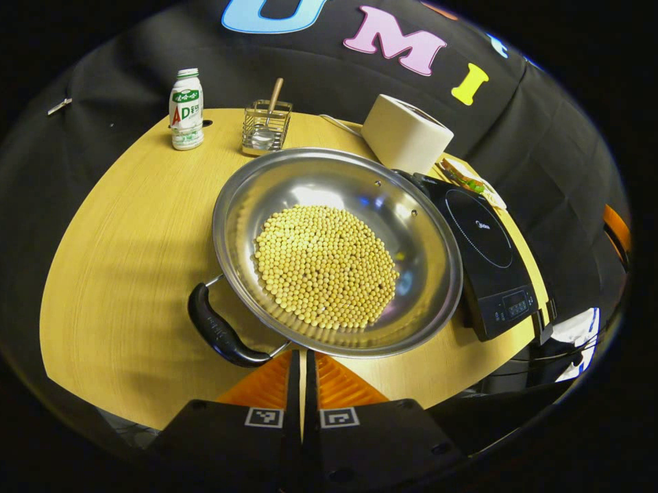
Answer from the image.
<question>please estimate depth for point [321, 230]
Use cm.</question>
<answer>27.0</answer>
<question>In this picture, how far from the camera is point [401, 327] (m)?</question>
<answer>0.198</answer>
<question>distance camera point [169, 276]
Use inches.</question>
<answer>7.4</answer>
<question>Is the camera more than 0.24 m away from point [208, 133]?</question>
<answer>Yes.</answer>
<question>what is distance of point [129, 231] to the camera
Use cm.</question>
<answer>19.3</answer>
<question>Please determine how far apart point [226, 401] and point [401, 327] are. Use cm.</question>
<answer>17.7</answer>
